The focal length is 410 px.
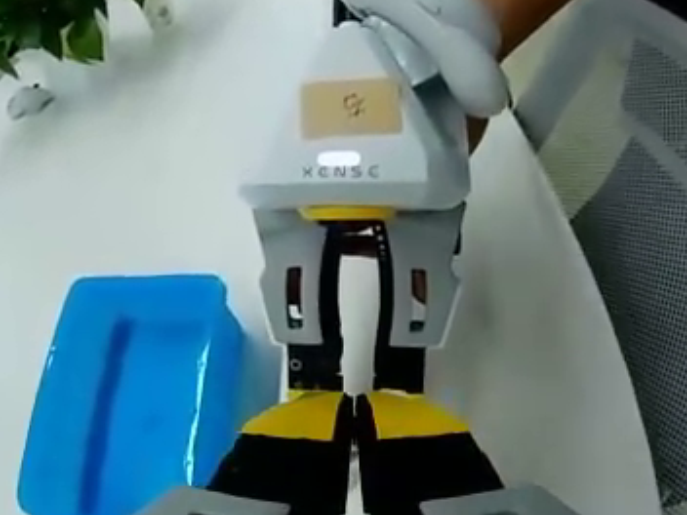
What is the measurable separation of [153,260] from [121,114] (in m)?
0.292

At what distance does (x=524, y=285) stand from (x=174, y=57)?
607 millimetres

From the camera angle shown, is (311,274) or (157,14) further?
(157,14)

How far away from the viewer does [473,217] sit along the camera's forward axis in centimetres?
29.8

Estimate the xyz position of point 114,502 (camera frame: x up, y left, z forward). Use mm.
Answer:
(-160, 143, 197)

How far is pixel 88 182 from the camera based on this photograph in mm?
397

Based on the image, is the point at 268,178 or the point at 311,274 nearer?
the point at 268,178

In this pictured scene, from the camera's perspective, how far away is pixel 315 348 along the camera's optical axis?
0.173m

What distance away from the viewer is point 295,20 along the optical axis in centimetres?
58.0

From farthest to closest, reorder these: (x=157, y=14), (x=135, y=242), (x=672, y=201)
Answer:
1. (x=157, y=14)
2. (x=135, y=242)
3. (x=672, y=201)

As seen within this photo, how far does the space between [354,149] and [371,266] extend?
195 millimetres

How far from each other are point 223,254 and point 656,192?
0.339 meters

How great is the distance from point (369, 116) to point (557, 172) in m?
0.337

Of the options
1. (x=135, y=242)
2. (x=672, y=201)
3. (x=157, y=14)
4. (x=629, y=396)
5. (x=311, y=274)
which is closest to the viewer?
(x=311, y=274)

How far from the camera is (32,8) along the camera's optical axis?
368 millimetres

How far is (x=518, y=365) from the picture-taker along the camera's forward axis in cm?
22.7

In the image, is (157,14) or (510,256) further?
(157,14)

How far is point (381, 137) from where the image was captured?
9.4 centimetres

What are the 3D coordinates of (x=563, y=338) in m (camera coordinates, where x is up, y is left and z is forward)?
(-0.055, -0.137, 0.230)

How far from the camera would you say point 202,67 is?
1.714 feet

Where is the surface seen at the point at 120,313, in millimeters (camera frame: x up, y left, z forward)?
(-44, 161, 265)

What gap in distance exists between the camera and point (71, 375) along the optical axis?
221mm

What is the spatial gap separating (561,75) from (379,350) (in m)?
0.307
